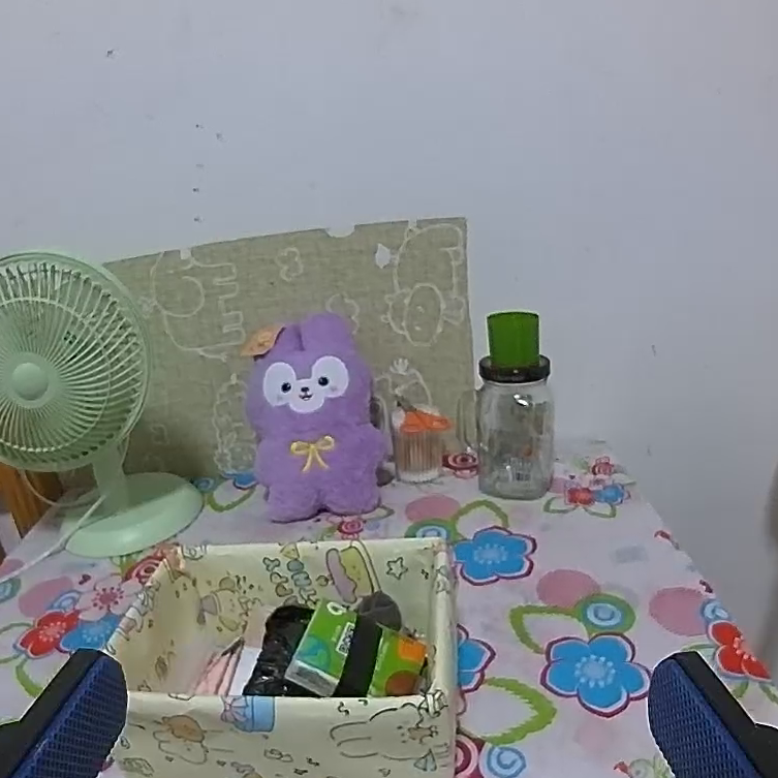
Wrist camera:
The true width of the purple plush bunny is 13 centimetres.
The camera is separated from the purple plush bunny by 64 centimetres.
